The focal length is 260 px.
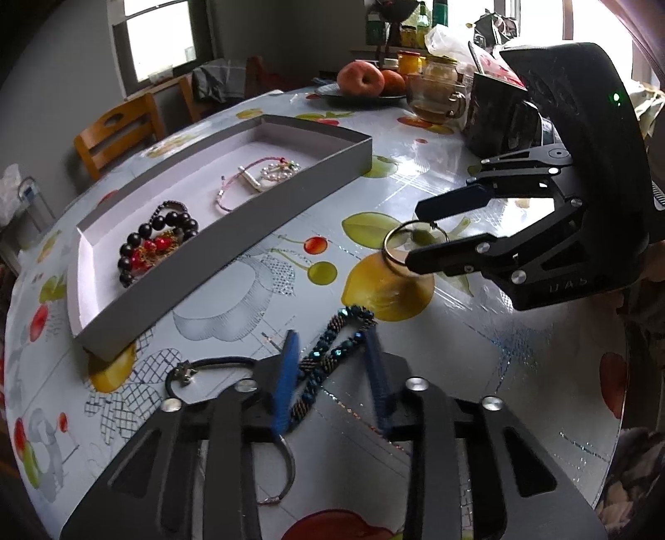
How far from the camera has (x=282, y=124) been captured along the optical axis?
29.6 centimetres

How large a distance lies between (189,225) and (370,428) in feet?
0.637

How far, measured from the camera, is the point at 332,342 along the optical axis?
0.436ft

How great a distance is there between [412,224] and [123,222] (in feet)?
1.026

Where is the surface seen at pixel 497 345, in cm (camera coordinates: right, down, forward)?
(9.6, 4.1, 12.4)

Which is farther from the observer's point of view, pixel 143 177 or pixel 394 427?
pixel 143 177

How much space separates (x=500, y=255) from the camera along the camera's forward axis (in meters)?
0.101

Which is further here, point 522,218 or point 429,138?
point 429,138

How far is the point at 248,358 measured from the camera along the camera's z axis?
127 millimetres

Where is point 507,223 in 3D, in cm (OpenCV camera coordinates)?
(15.9, -4.6, 19.1)

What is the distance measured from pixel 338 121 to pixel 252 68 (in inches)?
38.51

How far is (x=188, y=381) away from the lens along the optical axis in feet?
0.388

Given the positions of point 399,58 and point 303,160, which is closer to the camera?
point 303,160

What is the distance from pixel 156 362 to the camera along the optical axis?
126mm

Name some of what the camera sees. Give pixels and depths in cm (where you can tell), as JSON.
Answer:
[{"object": "grey shallow box", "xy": [266, 220], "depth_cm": 17.9}, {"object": "thin silver ring", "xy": [290, 468]}, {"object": "black cord bracelet", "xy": [200, 372]}, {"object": "gold bangle", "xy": [399, 245]}, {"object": "dark box", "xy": [495, 112], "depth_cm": 22.0}, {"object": "blue beaded bracelet", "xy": [328, 357]}]

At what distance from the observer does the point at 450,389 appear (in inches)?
4.41

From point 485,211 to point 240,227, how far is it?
20.9cm

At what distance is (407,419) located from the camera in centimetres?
6.5
